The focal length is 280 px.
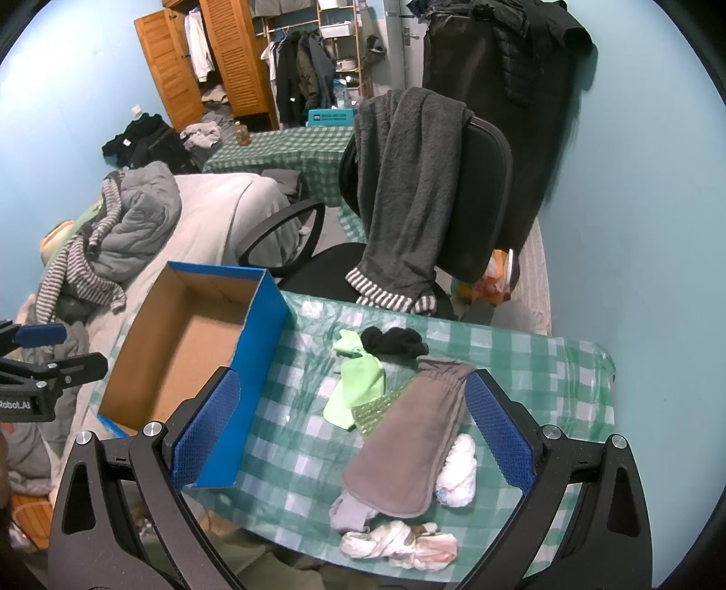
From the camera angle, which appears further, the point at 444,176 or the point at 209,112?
the point at 209,112

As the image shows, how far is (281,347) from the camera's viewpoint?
428 millimetres

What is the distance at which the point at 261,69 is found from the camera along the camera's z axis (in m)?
1.61

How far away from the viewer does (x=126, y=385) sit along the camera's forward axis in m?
0.33

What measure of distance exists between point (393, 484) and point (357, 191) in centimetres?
64.7

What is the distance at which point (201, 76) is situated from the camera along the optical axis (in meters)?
1.65

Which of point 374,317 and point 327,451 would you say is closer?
point 327,451

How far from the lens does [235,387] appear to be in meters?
0.10

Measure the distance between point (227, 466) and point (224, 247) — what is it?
915mm

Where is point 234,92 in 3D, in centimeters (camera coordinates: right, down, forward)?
(-101.2, -173.8, 180.4)

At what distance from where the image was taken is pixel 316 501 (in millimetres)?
291

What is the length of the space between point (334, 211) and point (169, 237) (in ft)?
3.23

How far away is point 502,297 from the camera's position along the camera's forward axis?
0.87 meters

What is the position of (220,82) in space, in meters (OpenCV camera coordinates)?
(-1.254, -2.029, 1.895)

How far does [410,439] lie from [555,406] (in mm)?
238

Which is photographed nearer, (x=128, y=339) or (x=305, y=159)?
(x=128, y=339)

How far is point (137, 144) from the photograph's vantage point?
1318mm

